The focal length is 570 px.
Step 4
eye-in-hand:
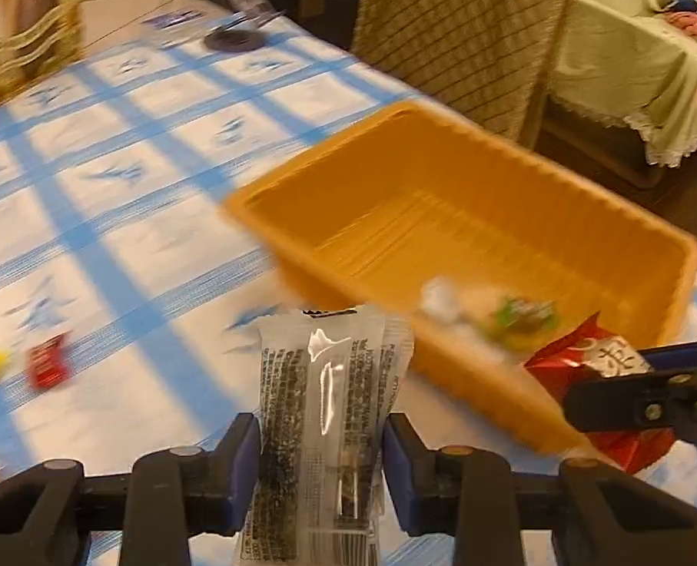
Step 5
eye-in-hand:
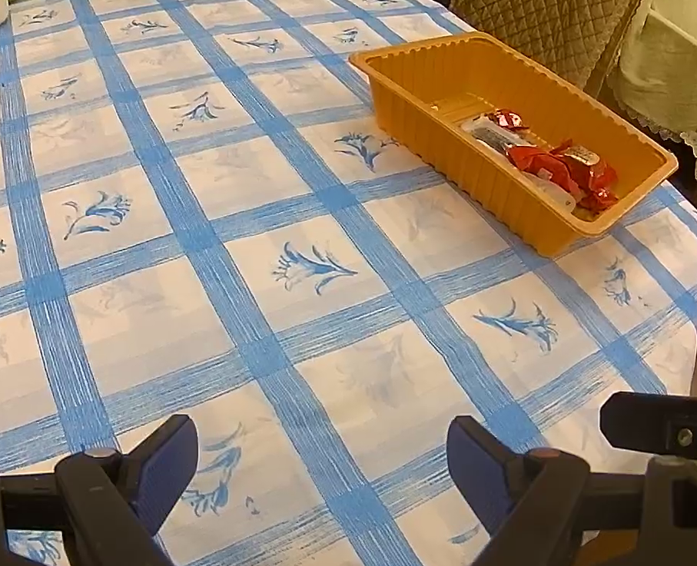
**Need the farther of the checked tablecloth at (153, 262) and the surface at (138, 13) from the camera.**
The surface at (138, 13).

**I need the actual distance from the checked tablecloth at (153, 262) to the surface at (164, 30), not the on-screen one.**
~15.5 in.

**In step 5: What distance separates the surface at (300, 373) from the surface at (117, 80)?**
~15.4 in.

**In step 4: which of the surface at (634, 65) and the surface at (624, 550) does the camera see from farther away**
The surface at (634, 65).

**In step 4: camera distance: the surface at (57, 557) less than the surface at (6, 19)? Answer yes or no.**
Yes.

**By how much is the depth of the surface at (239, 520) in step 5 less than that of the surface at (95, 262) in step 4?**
4.4 in.

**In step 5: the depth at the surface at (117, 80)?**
~21.2 in.

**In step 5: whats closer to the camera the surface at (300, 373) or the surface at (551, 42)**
The surface at (300, 373).

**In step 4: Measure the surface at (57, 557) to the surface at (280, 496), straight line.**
~3.1 in.

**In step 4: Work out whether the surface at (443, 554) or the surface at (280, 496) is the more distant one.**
The surface at (443, 554).

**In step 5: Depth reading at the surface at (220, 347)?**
~13.7 in.

